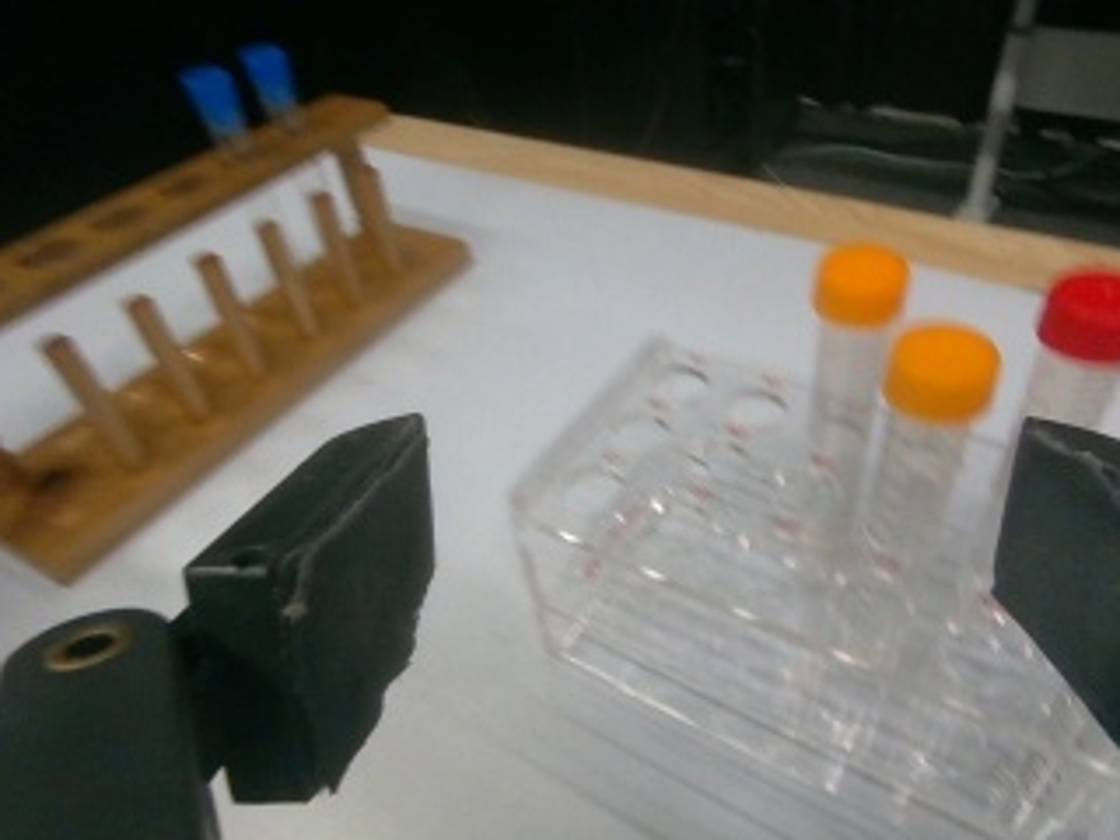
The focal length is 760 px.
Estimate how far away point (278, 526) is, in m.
0.07
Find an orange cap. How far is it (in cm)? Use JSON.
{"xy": [866, 271], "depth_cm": 16.9}
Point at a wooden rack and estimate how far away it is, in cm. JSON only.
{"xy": [64, 495], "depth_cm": 28.1}
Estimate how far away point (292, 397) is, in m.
0.33
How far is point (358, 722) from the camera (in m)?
0.08
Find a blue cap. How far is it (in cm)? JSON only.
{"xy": [204, 78], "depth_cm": 30.2}
